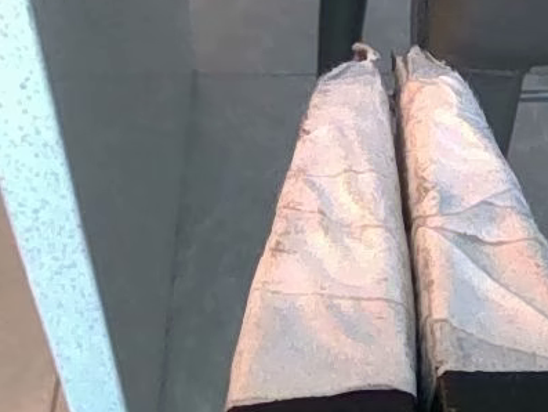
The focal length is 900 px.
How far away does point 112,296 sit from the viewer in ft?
1.964

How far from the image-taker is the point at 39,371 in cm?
85.5

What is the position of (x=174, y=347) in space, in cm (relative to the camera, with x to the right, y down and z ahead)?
(-9.3, 13.4, 87.1)

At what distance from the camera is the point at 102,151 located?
1.845 feet

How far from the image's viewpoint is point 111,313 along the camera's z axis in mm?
587

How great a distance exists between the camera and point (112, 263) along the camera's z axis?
1.963 feet

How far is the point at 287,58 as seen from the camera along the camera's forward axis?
117.7 cm

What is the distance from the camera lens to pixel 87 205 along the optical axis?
51.8 centimetres

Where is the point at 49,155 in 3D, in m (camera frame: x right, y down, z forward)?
(-0.115, -0.027, 0.464)

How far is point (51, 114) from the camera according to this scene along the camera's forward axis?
44.3 centimetres

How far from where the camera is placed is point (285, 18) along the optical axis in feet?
4.067
